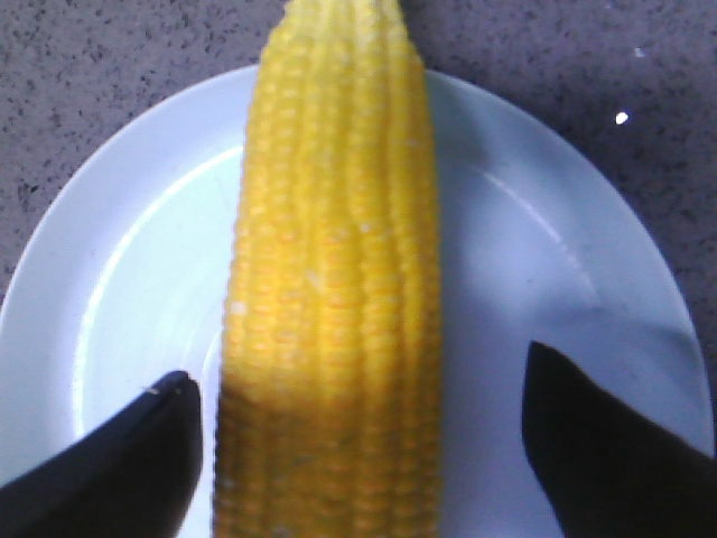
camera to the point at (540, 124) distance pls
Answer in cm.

approx. 12.8 centimeters

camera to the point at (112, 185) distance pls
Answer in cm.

approx. 15.9 centimeters

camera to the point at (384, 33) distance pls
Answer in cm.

approx. 11.5 centimeters

